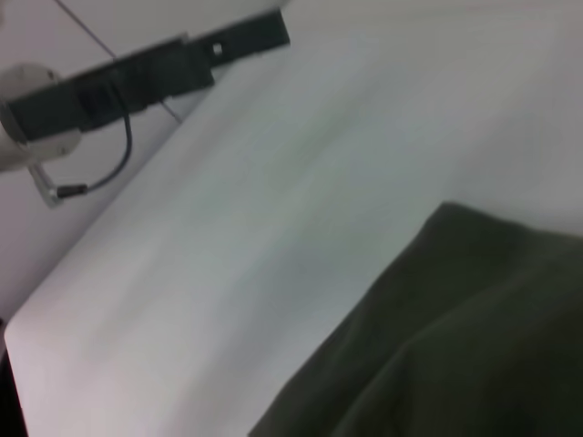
Prompt: Depth to the surface at [228, 206], please. (Unit: inches) Number only.
Response: 23.7

Prompt: The surface at [228, 206] is how far from the surface at [295, 228] in inches? Number only.
Response: 5.2

Prompt: Please estimate how far the surface at [44, 214] lies from the surface at [278, 66]. (Unit: inches) Number only.
Response: 16.2

Prompt: depth from camera for the surface at [145, 91]
(Unit: inches) Number only.
Response: 12.2

Prompt: Distance of the surface at [44, 214] from the lens in inches? Number only.
Response: 32.6

